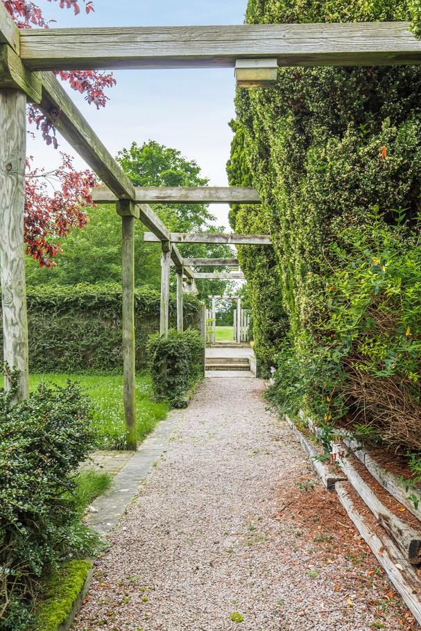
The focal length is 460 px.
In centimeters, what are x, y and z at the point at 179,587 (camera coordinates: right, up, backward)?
(-17, -155, -262)

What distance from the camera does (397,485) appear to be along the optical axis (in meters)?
2.86

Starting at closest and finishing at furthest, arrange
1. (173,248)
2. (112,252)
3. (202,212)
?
(173,248)
(112,252)
(202,212)

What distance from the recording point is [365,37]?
279cm

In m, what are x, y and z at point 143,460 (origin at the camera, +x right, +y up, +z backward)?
(-0.72, -1.57, -5.01)

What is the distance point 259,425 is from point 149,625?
4697 mm

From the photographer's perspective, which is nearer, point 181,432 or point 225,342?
point 181,432

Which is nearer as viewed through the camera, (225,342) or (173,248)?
(173,248)

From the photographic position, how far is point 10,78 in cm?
249

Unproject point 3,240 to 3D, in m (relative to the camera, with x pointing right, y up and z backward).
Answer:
(-1.13, 0.41, -2.54)

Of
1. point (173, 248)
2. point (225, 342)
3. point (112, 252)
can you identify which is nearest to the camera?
point (173, 248)

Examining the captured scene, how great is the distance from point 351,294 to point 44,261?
11.6ft

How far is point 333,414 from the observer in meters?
3.14

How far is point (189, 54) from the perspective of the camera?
2.77 m

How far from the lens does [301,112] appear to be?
13.7 ft

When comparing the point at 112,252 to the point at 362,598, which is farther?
the point at 112,252

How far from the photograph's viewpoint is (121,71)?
3.09 meters

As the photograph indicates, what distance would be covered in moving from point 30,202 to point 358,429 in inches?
156

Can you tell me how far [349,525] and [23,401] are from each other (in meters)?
2.41

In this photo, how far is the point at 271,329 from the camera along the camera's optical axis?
920 centimetres

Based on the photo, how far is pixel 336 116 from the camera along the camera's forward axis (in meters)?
3.82

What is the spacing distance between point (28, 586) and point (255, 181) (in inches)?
227

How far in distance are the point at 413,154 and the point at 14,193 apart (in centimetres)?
274
